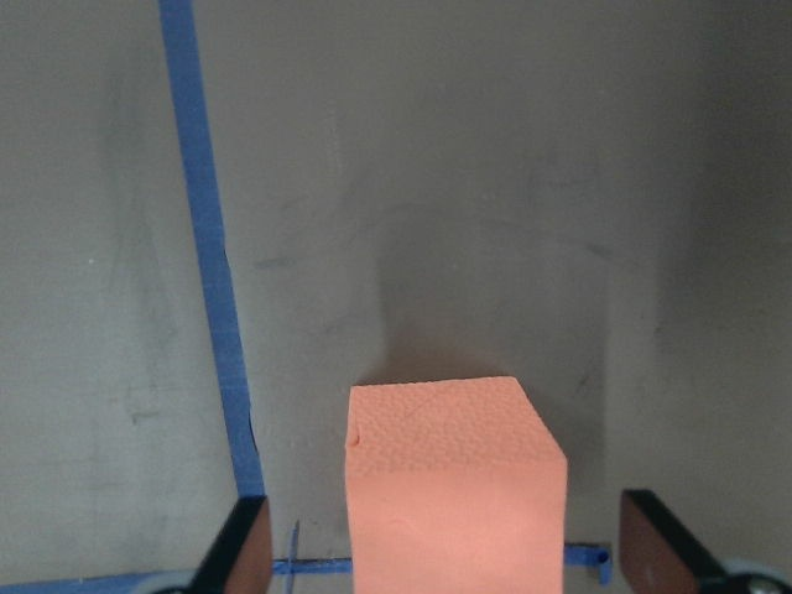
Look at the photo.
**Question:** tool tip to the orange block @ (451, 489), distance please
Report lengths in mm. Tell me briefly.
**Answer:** The gap from the gripper tips to the orange block @ (451, 489) is around 13 millimeters.

